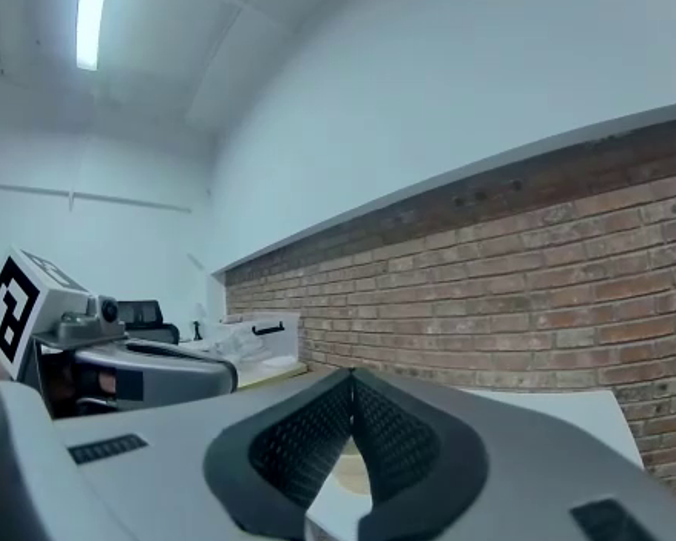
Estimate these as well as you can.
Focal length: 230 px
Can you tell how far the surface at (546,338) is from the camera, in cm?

49.5 cm

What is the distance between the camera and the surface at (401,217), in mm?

852 mm

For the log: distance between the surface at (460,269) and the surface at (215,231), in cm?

217.0 cm

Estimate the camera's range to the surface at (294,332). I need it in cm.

125.8 cm

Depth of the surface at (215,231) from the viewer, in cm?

212.5 cm

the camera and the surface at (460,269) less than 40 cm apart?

no

